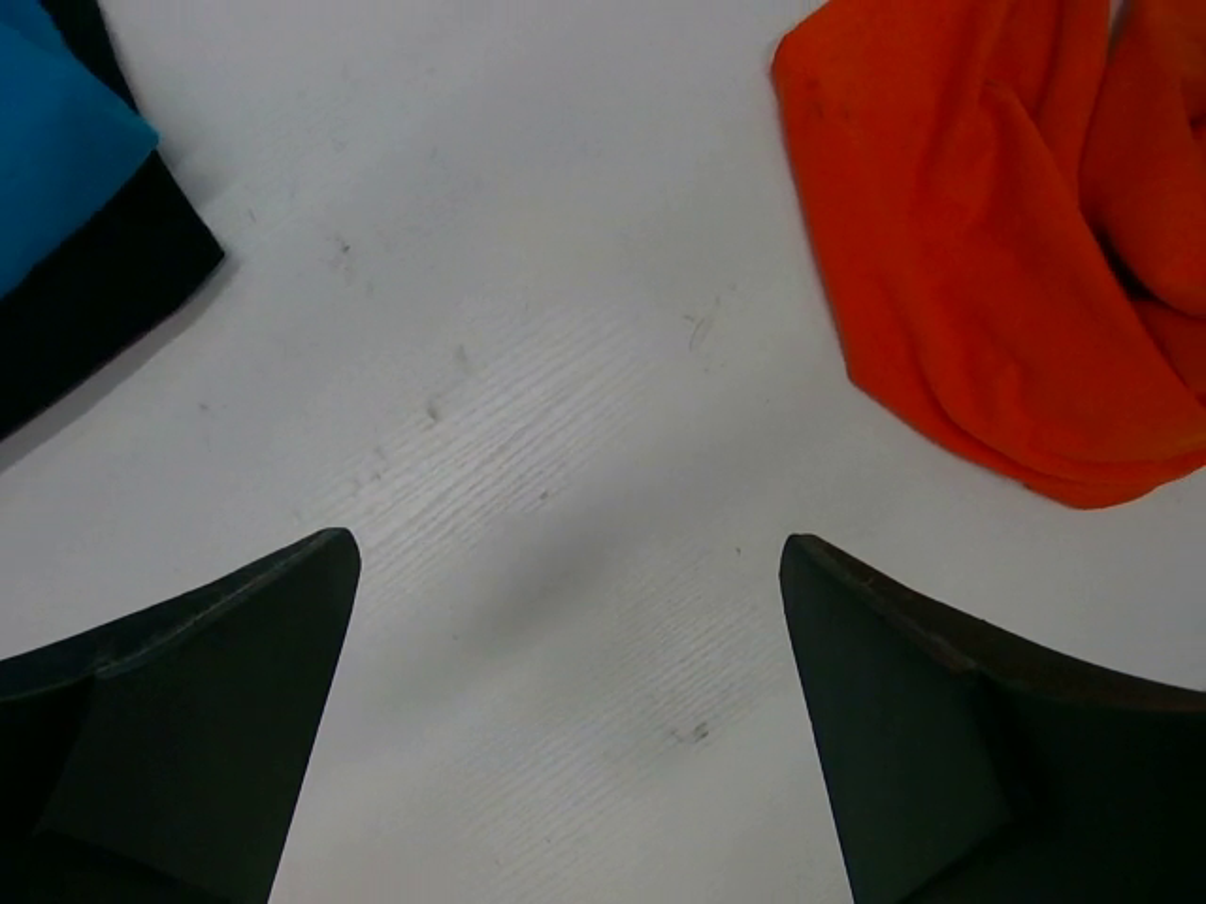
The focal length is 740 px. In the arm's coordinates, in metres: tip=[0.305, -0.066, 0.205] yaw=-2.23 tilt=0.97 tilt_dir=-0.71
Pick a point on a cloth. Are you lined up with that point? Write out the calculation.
Cloth: pixel (1003, 174)
Spot straight below the gripper: (554, 535)
Offset right in the picture ≈ 0.204 m
Offset up in the picture ≈ 0.167 m
Picture right, in the arm's axes = (cos(yaw), sin(yaw)) = (cos(-2.23), sin(-2.23)) = (-0.612, -0.790)
Picture up, in the arm's axes = (-sin(yaw), cos(yaw)) = (0.790, -0.612)
Move = offset right × picture right + offset up × picture up = 0.204 × (-0.612, -0.790) + 0.167 × (0.790, -0.612) = (0.007, -0.263) m
Target = tip + move = (0.305, -0.066) + (0.007, -0.263) = (0.312, -0.329) m
Length of the move = √(0.007² + (-0.263)²) = 0.263 m
Lined up (within 0.02 m)? 0.263 ≥ 0.02, so no
